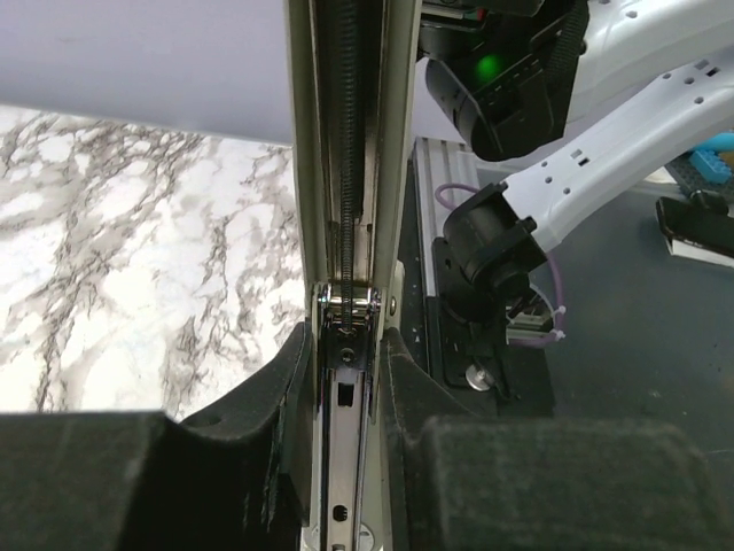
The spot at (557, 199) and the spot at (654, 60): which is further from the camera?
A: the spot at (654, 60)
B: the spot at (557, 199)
B
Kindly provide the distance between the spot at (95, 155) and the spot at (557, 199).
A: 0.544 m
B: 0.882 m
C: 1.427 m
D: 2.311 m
A
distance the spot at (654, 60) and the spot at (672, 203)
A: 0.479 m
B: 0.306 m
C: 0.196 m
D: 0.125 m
A
